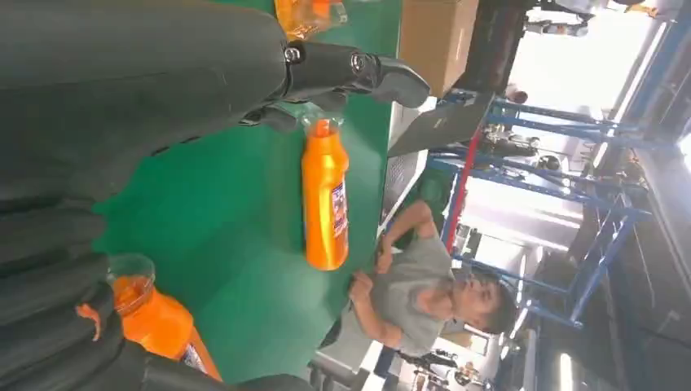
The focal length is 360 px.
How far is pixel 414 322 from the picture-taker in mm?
1128

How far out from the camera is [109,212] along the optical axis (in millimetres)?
274
